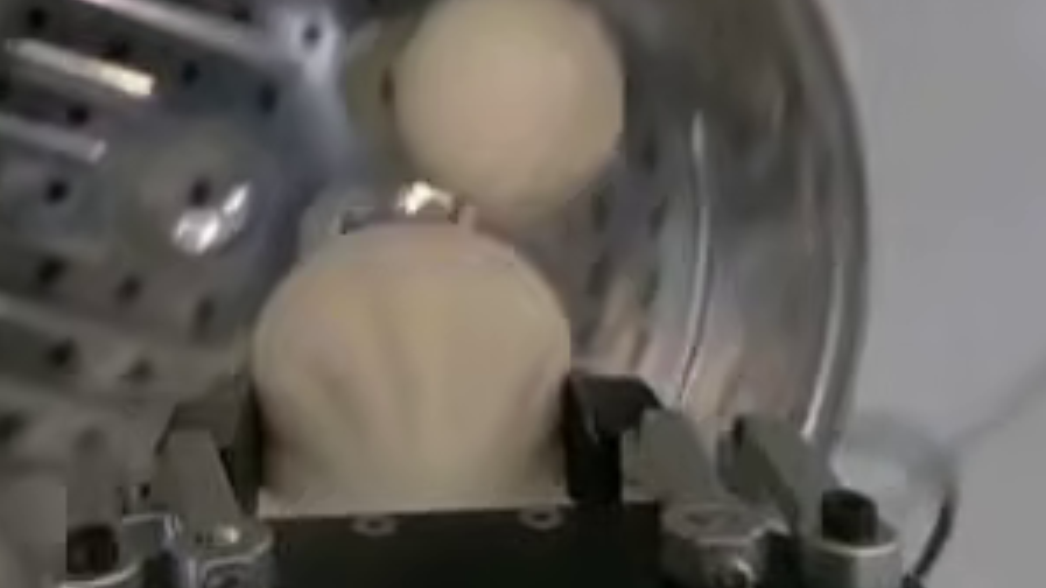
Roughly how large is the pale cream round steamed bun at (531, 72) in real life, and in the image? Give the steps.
True span ≈ 7.5 cm
Opposite edges: (429, 176), (592, 12)
Span in pixels = √((592 − 429)² + (176 − 12)²) = 231 px
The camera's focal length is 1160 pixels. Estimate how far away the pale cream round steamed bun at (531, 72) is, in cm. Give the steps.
Depth = focal length × true span ÷ span in pixels = 1160 × 7.5 ÷ 231 = 37.7 cm
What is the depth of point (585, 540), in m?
0.16
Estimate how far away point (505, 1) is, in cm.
37.1
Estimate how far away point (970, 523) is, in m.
0.56
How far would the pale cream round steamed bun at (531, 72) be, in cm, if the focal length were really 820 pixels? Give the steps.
Depth = focal length × true span ÷ span in pixels = 820 × 7.5 ÷ 231 = 26.6 cm
